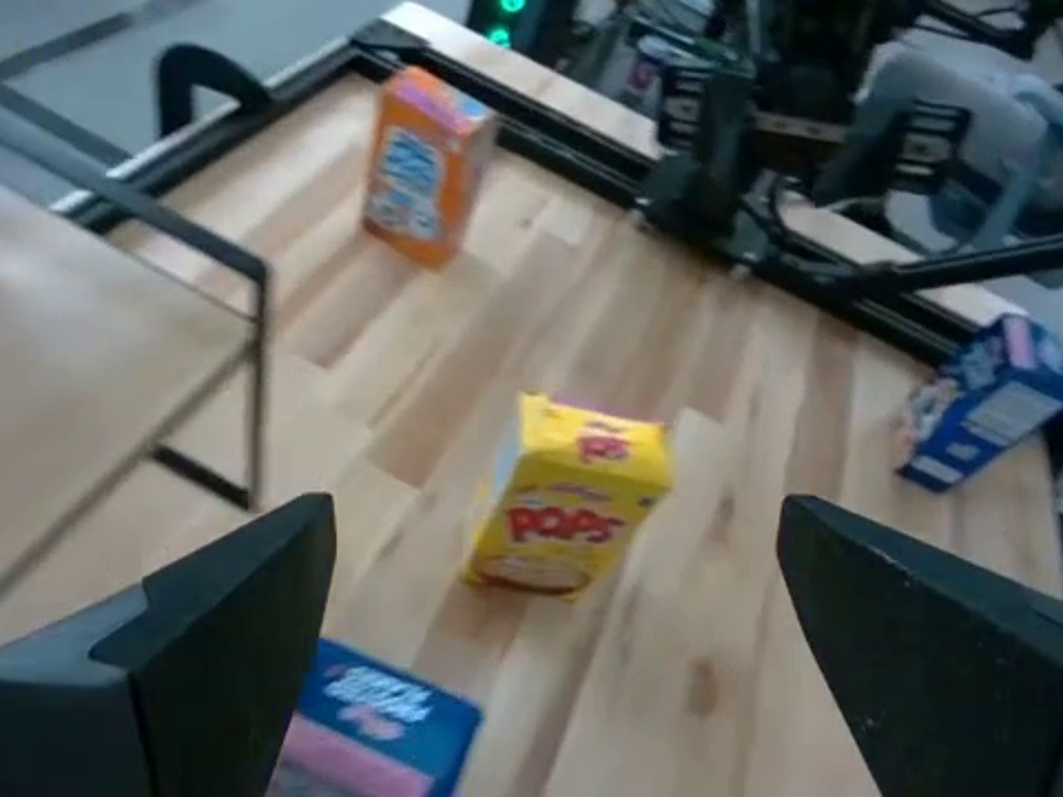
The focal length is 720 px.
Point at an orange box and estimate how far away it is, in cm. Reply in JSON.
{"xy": [435, 131], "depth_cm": 47.2}
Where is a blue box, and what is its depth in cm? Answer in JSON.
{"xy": [995, 390], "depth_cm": 48.0}
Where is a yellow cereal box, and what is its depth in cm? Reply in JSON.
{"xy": [572, 490], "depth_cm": 33.4}
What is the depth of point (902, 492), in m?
0.549
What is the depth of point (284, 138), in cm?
60.5
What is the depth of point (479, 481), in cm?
44.9
